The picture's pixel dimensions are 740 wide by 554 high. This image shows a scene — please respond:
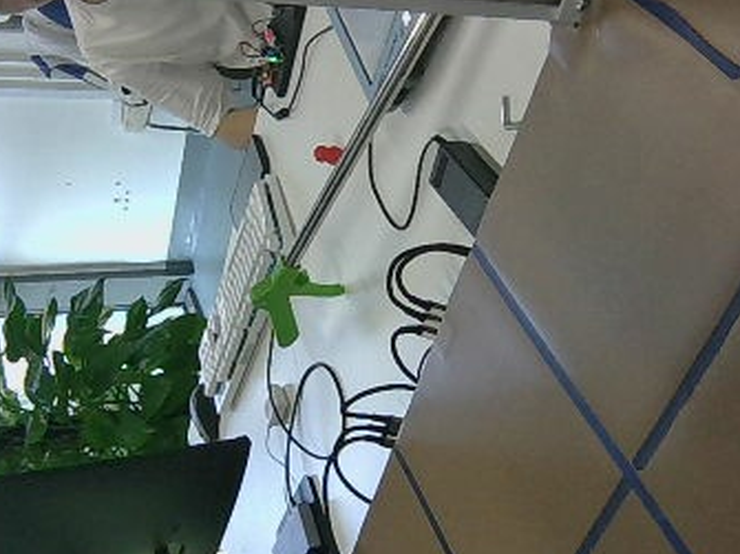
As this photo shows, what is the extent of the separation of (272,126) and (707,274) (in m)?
0.911

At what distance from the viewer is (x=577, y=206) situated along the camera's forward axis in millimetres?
696

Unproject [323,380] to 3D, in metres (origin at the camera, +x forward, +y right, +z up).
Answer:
(1.287, -0.058, -0.131)

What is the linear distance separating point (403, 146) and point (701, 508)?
56.3cm

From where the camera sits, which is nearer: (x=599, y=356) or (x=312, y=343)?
(x=599, y=356)

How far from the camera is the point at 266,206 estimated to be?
4.544 feet

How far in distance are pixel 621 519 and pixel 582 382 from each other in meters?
0.093

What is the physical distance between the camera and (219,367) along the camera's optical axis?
162.0 centimetres

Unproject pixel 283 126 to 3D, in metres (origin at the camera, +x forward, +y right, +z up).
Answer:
(1.373, -0.115, 0.201)

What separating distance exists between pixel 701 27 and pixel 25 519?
33.03 inches

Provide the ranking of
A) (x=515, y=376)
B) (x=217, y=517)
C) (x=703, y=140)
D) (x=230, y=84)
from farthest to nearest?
(x=230, y=84)
(x=217, y=517)
(x=515, y=376)
(x=703, y=140)

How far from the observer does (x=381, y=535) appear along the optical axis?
3.266ft

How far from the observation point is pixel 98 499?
43.44 inches

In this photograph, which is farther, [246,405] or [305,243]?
[246,405]

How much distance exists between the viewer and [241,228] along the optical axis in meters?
1.484

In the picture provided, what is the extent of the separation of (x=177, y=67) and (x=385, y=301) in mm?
778

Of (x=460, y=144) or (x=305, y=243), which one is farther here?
(x=305, y=243)

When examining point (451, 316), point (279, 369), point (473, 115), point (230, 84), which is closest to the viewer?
point (451, 316)

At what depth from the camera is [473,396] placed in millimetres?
829

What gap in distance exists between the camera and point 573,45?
692 millimetres

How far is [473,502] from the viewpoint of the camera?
0.837 meters

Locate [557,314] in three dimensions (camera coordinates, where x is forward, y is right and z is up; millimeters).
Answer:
(723, 131, -26)

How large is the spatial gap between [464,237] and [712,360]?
392 mm
